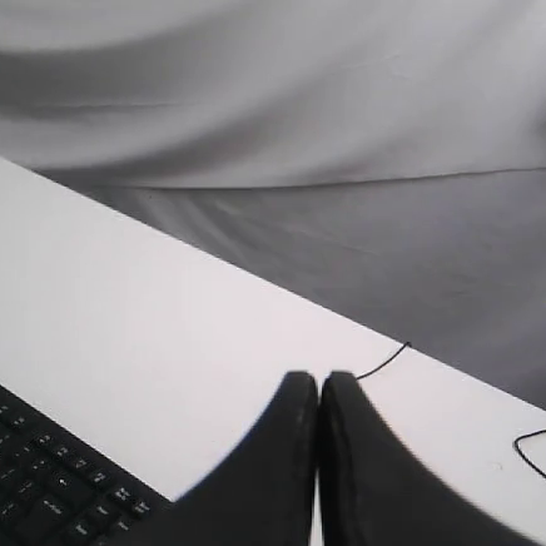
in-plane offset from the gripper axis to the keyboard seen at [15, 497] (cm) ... left by 20, down by 22
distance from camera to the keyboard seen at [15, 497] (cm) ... 43
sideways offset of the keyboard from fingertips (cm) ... left by 20
